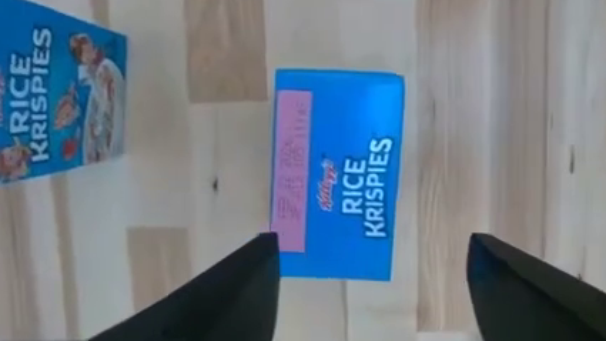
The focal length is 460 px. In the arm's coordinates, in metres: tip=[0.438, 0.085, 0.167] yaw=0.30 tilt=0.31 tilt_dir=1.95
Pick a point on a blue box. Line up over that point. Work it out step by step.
Blue box: pixel (340, 173)
Spot straight below the gripper: (368, 223)
Error right in the image ≈ -0.010 m
Error up in the image ≈ 0.017 m
Image right, in the arm's axes = (cos(yaw), sin(yaw)) = (cos(0.30), sin(0.30)) = (0.955, 0.296)
Image up, in the arm's axes = (-sin(yaw), cos(yaw)) = (-0.296, 0.955)
Move = error right · image right + error up · image up = -0.010 · (0.955, 0.296) + 0.017 · (-0.296, 0.955) = (-0.015, 0.013) m
New position = tip + move = (0.438, 0.085) + (-0.015, 0.013) = (0.423, 0.098) m
Length of the move = √((-0.015)² + 0.013²) = 0.01985 m
Already lined up (within 0.02 m)? 0.01985 < 0.02, so yes
